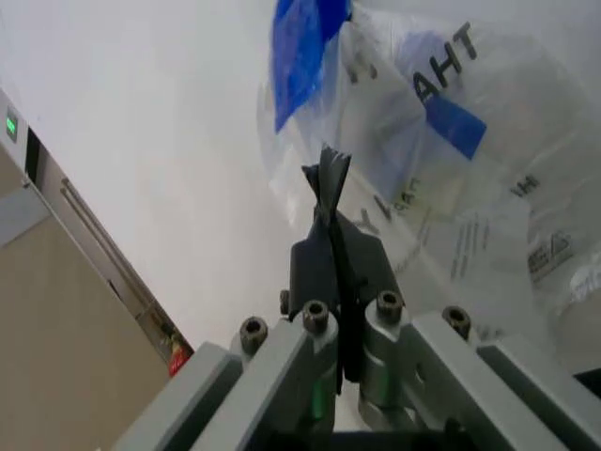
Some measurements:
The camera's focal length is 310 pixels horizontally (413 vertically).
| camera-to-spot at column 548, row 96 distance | 32.7 centimeters. |
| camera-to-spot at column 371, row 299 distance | 9.6 centimeters. |
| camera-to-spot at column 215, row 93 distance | 53.6 centimeters. |
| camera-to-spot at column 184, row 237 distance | 71.9 centimeters. |
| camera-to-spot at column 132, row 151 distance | 68.3 centimeters. |
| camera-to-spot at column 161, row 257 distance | 79.0 centimeters. |
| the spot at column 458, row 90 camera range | 34.7 centimeters. |
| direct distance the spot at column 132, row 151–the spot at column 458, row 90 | 65.3 centimeters. |
